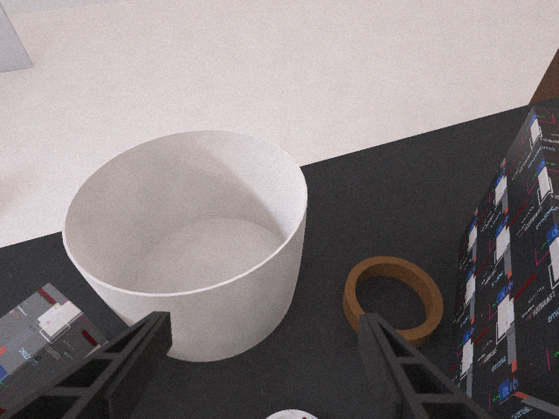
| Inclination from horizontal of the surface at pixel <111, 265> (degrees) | 85 |
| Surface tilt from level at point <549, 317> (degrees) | 90 |
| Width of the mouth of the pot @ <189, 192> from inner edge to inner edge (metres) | 0.199 |
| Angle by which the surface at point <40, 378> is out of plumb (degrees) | 0 |
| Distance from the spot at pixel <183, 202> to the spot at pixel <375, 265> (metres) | 0.238 |
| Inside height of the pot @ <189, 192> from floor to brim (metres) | 0.128 |
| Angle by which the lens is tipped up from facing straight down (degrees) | 45 |
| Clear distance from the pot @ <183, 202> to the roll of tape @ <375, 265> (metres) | 0.050 |
